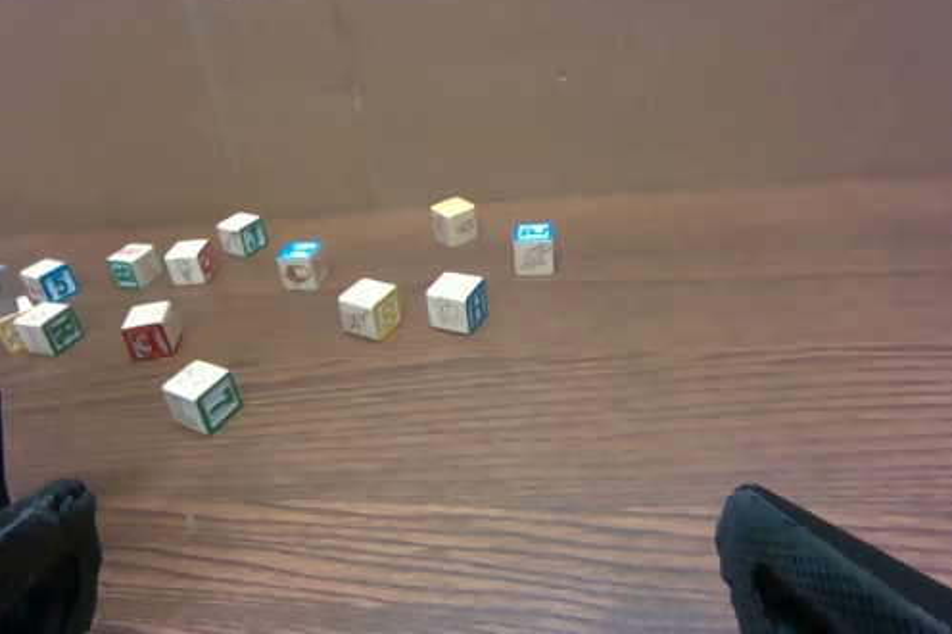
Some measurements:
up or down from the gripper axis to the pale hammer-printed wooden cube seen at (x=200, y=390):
down
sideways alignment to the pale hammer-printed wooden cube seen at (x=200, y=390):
left: 13.2 centimetres
